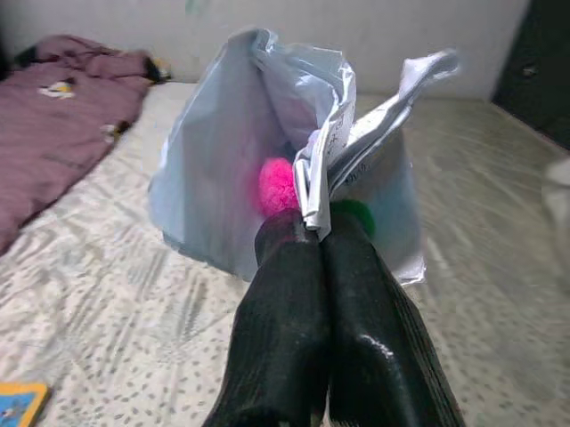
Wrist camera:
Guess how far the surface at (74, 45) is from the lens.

Around 120.0 cm

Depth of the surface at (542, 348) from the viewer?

Around 49.5 cm

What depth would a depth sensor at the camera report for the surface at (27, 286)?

Around 52.5 cm

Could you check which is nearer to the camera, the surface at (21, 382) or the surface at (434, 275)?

The surface at (21, 382)

